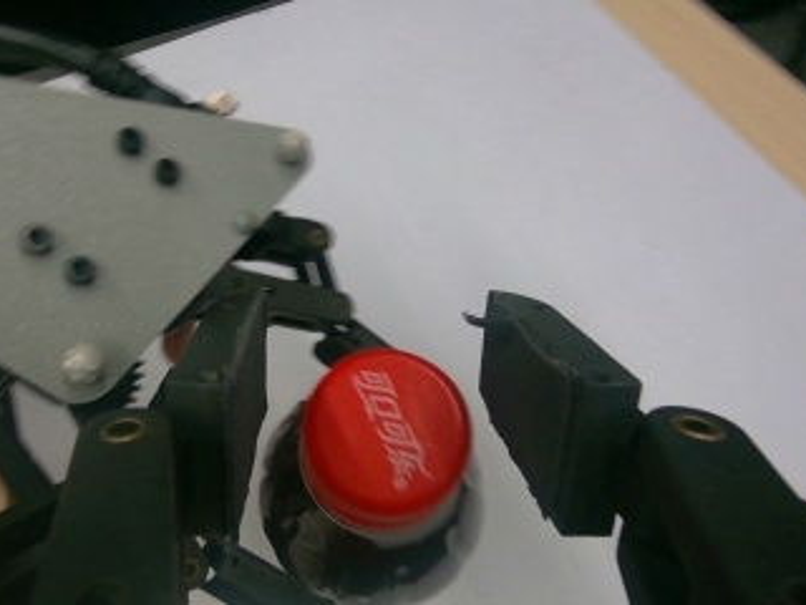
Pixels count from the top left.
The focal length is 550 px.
(1) Estimate the single round red cap's real width, not how big it looks in the image. Use a full sentence.
Solution: From the image, the width of the single round red cap is estimated at 1.0 in.
(2) Estimate depth: the single round red cap. Use a full sentence.
Solution: The camera depth at the single round red cap is 3.1 in.
